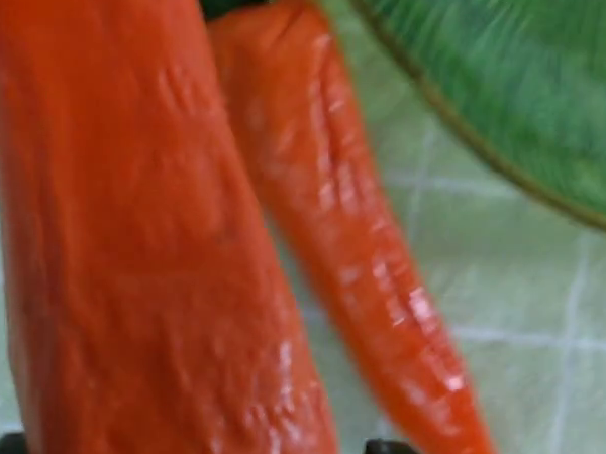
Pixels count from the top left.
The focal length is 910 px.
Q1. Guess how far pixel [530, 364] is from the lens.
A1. I'd say 10.4 in.

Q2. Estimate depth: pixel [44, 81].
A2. Looks like 3.8 in.

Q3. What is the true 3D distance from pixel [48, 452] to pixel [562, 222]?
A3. Somewhere around 8.0 in.

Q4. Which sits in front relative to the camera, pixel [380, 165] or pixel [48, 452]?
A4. It looks like pixel [48, 452] is nearer.

